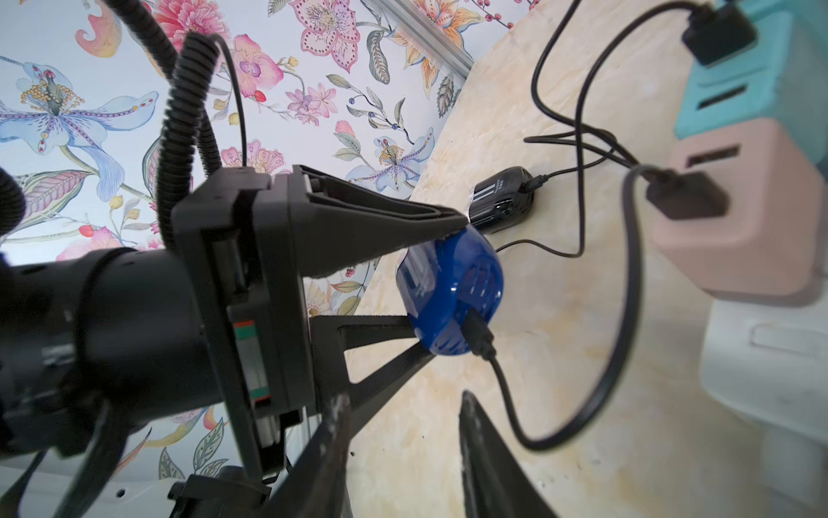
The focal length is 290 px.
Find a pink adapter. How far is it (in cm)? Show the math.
Pixel: (746, 252)
Edges: (728, 297), (747, 121)
Size in pixels = √((747 − 728)² + (297 − 121)²) = 177 px
Physical size ≈ 5.4 cm
Depth = focal length × physical size / size in pixels = 290 × 5.4 / 177 = 8.8 cm
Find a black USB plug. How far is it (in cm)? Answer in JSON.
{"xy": [720, 33], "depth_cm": 9.8}
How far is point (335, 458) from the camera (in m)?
0.076
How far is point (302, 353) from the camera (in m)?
0.088
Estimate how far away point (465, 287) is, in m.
0.113
